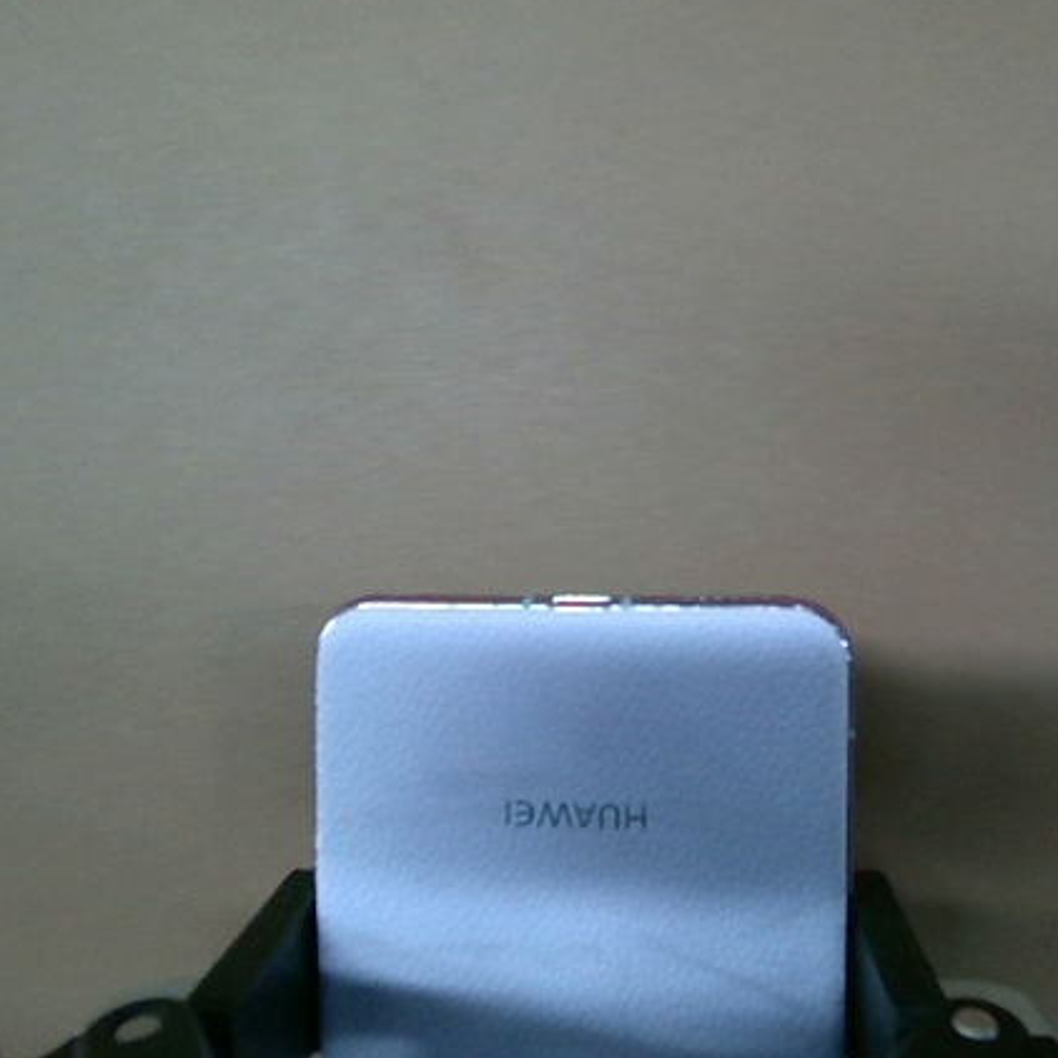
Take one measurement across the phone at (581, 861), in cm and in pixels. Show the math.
Actual size ≈ 7.5 cm
Opposite edges: (317, 861), (848, 861)
Size in pixels = 848 - 317 = 531 px
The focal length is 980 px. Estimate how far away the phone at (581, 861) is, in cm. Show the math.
Distance from the camera = focal length × actual size / size in pixels = 980 × 7.5 / 531 = 13.8 cm
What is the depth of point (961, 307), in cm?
17.9
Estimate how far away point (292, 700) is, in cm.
17.9
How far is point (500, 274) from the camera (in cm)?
17.8
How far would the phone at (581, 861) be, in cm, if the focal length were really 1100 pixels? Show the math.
Distance from the camera = focal length × actual size / size in pixels = 1100 × 7.5 / 531 = 15.5 cm
